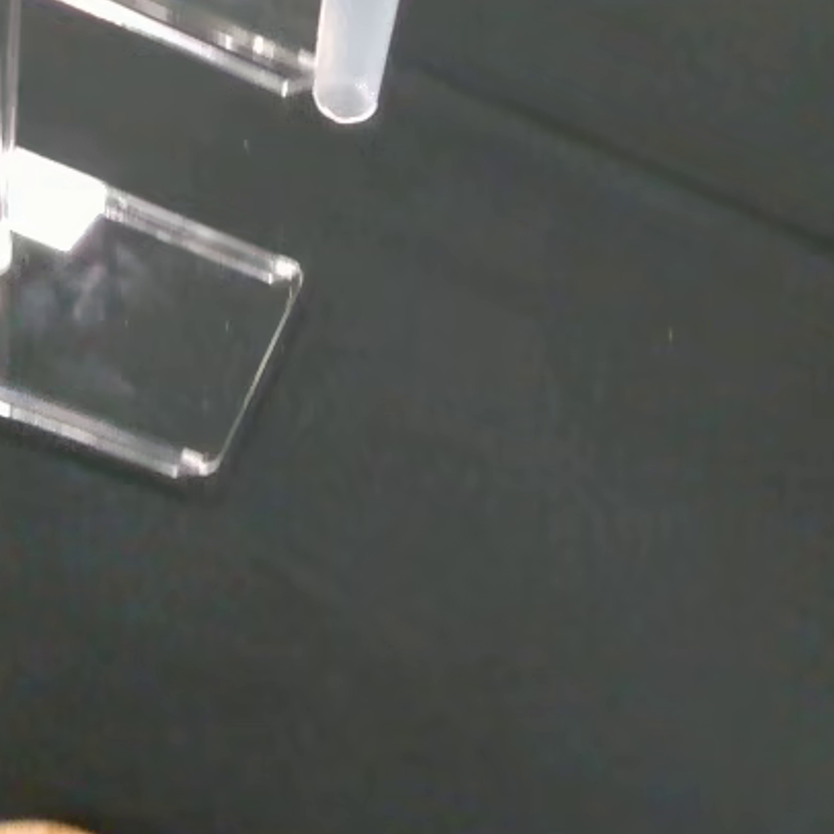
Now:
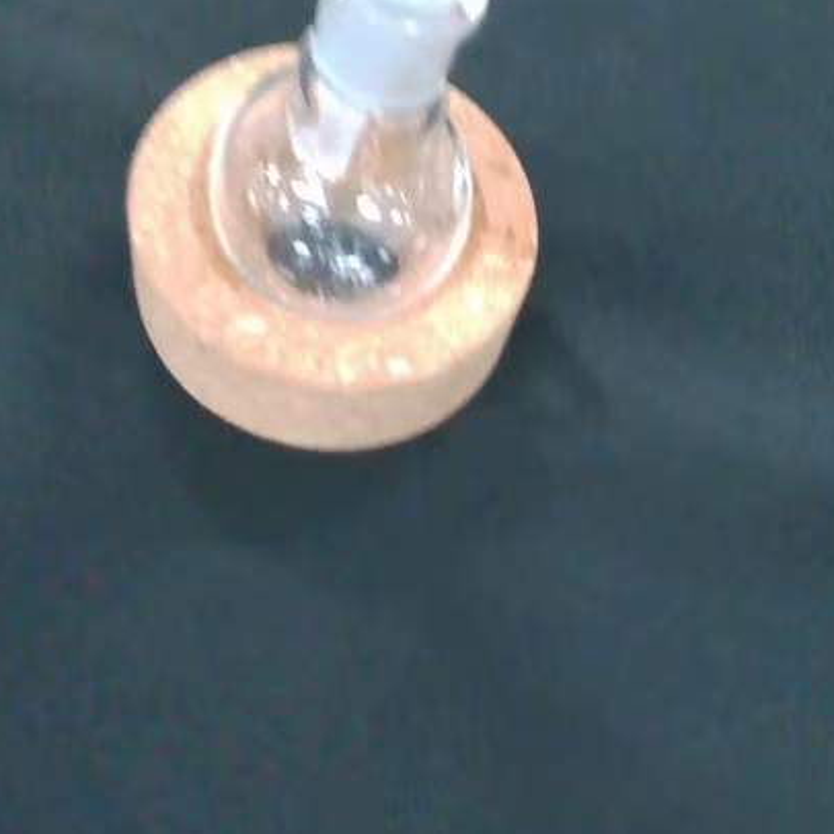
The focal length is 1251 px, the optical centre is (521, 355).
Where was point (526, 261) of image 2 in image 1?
out of view
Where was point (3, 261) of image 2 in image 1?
out of view
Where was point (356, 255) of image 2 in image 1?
out of view
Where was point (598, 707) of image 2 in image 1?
out of view
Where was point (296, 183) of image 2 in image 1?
out of view
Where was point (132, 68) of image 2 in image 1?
out of view
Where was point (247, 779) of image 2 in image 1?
out of view
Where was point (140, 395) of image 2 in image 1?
out of view
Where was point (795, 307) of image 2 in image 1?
out of view
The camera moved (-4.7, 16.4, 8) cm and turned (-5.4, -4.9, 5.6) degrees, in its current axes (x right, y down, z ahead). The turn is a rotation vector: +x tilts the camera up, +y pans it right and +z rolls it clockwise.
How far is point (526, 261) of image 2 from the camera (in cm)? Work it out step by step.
In image 1: out of view, so can't triangulate
Estimated depth ≈ 24.7 cm
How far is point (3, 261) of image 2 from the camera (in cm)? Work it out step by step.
In image 1: out of view, so can't triangulate
Estimated depth ≈ 25.4 cm
